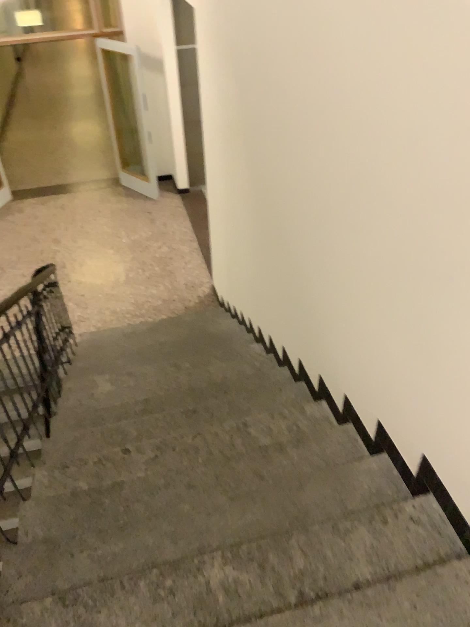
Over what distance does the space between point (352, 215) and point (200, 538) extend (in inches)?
55.5

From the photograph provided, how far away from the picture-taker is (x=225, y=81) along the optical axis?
12.4ft

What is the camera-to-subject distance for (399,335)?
78.0 inches

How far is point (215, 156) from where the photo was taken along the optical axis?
441cm

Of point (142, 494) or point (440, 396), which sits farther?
point (142, 494)

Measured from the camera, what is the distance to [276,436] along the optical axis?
8.58ft

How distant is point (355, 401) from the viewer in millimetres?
2578

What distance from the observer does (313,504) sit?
2039 millimetres

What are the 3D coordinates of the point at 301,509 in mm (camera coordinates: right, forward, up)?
(260, 2025, -784)

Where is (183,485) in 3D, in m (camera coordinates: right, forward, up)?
(-0.22, 2.29, -0.78)

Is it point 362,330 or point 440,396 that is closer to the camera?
point 440,396

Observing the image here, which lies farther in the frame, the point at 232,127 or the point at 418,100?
the point at 232,127

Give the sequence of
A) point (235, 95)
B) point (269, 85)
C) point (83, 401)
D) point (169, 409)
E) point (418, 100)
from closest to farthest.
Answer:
point (418, 100), point (269, 85), point (169, 409), point (83, 401), point (235, 95)

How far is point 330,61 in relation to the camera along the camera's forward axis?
2.07 meters

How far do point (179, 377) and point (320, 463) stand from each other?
1.59m

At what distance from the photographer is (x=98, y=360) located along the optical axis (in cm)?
438

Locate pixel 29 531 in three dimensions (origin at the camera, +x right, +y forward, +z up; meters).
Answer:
(-0.83, 2.13, -0.92)

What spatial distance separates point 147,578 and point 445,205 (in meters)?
1.51

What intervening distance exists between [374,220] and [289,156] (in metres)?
0.99

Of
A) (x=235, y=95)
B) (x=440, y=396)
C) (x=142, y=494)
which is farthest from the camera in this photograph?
(x=235, y=95)

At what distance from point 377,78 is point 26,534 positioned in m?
2.18

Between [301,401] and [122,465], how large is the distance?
40.0 inches

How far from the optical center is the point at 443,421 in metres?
1.75
